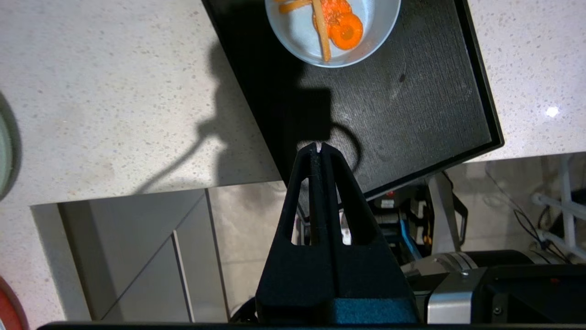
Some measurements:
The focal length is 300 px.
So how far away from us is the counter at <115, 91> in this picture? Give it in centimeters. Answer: 32.1 cm.
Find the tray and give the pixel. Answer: <412, 105>
